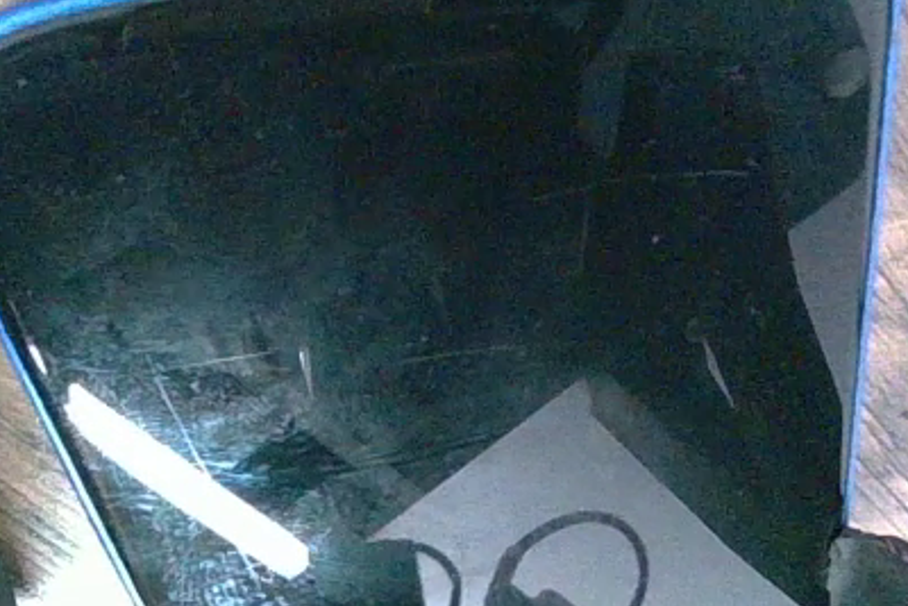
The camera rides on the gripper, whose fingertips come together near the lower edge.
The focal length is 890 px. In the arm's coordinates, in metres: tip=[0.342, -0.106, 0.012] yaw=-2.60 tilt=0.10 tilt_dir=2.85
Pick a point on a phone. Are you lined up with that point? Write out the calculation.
Phone: pixel (418, 248)
Spot straight below the gripper: (419, 580)
Error right in the picture ≈ 0.001 m
Error up in the picture ≈ 0.040 m
Picture right, in the arm's axes = (cos(yaw), sin(yaw)) = (cos(-2.60), sin(-2.60)) = (-0.857, -0.516)
Picture up, in the arm's axes = (-sin(yaw), cos(yaw)) = (0.516, -0.857)
Move = error right × picture right + error up × picture up = 0.001 × (-0.857, -0.516) + 0.040 × (0.516, -0.857) = (0.020, -0.035) m
Target = tip + move = (0.342, -0.106) + (0.020, -0.035) = (0.362, -0.141) m
Length of the move = √(0.020² + (-0.035)²) = 0.040 m
Lined up (within 0.02 m)? 0.040 ≥ 0.02, so no
